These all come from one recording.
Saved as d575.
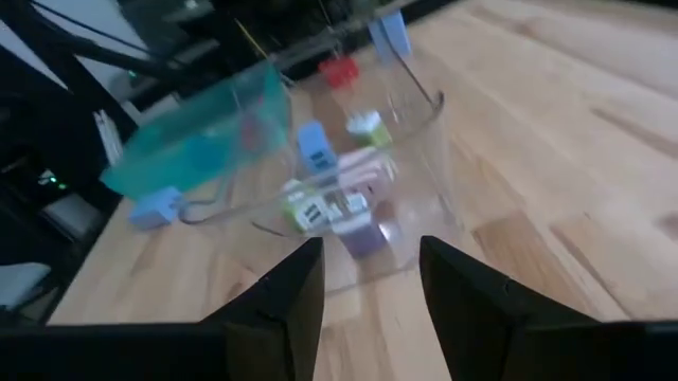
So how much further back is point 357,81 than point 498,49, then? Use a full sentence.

From the camera, point 357,81 is more distant than point 498,49 by 9.6 cm.

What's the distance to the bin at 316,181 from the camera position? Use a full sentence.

The bin at 316,181 is at a depth of 18.6 cm.

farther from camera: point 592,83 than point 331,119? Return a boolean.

False

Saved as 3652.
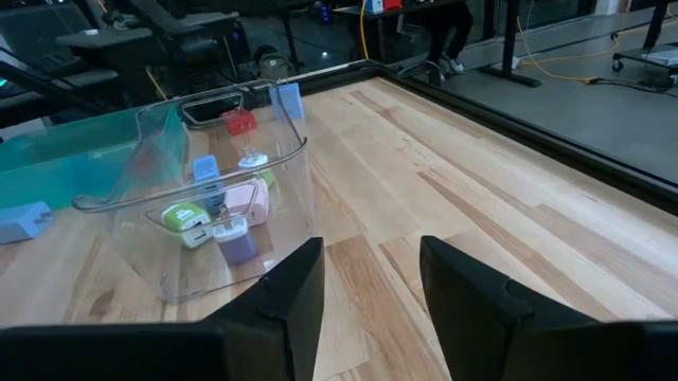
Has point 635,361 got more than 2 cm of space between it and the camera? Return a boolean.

True

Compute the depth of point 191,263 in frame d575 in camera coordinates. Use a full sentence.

From where the picture was taken, point 191,263 in frame d575 is about 35.9 cm away.

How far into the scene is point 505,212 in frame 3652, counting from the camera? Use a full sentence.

The distance from the camera to point 505,212 in frame 3652 comes out to 32.4 cm.

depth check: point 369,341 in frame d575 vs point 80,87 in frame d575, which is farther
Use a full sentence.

Of point 369,341 in frame d575 and point 80,87 in frame d575, the one sitting further away is point 80,87 in frame d575.

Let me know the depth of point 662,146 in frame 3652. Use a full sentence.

Point 662,146 in frame 3652 has a depth from the camera of 207.0 cm.

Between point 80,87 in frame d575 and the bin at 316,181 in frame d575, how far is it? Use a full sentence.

The real-world distance between the bin at 316,181 in frame d575 and point 80,87 in frame d575 is approximately 62.0 cm.

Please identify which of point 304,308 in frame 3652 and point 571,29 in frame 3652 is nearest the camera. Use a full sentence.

For point 304,308 in frame 3652 versus point 571,29 in frame 3652, closer to the camera is point 304,308 in frame 3652.

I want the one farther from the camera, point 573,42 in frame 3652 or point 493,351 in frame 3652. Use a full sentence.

Measured from the camera, the farther of point 573,42 in frame 3652 and point 493,351 in frame 3652 is point 573,42 in frame 3652.

